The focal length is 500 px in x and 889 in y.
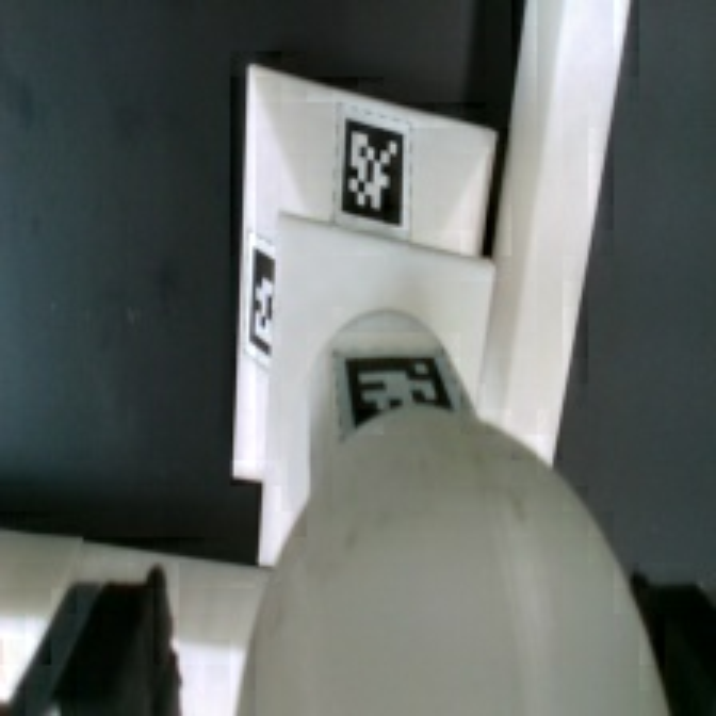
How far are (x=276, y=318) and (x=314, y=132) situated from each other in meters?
0.06

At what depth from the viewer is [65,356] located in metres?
0.19

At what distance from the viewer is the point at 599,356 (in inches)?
8.14

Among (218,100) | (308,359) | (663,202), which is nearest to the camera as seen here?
(308,359)

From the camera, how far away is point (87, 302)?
0.606 ft

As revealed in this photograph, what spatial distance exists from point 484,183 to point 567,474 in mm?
86

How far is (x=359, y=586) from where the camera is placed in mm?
67

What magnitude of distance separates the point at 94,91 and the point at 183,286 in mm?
46

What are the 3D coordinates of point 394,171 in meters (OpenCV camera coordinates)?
(0.011, -0.035, 0.173)

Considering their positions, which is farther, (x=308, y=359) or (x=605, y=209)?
(x=605, y=209)

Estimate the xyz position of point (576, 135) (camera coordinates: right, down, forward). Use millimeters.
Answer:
(66, -38, 158)

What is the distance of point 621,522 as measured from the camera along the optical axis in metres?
0.22

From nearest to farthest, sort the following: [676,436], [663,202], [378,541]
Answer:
[378,541], [663,202], [676,436]

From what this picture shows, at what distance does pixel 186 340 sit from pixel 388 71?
0.09 metres

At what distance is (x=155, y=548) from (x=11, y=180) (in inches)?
3.64

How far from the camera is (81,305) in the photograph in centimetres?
18.5

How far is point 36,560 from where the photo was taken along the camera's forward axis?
193 mm

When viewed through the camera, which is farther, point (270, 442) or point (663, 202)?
point (663, 202)

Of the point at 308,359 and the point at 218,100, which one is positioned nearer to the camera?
the point at 308,359

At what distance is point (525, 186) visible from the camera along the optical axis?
16.3 cm

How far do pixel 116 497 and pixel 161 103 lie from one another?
0.09 m

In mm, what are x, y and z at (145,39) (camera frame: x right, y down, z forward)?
(-73, -59, 169)

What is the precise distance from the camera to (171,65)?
172mm
